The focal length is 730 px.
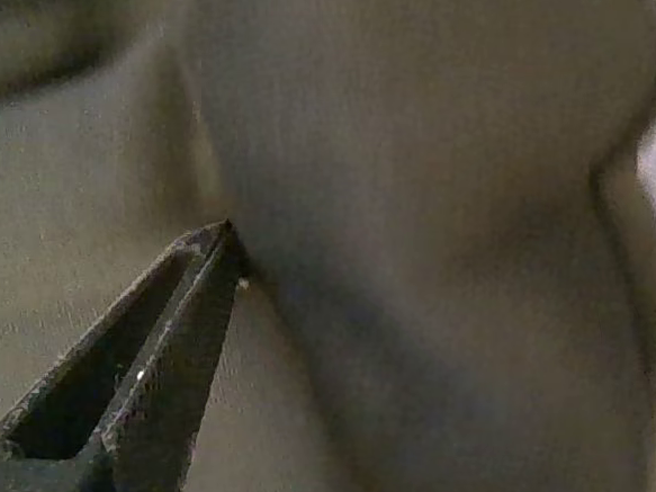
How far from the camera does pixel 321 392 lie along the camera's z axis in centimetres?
12.3

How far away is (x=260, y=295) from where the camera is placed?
0.402ft

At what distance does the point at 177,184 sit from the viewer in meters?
0.122

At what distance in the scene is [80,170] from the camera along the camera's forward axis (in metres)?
0.123

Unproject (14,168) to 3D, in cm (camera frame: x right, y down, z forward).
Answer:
(-4.9, -1.2, 12.5)

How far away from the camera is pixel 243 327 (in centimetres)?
12.5

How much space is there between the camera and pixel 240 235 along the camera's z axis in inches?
4.65

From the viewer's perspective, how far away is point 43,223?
0.414ft

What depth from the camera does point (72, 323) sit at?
0.130 m

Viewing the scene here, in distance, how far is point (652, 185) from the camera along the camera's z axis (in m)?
0.114
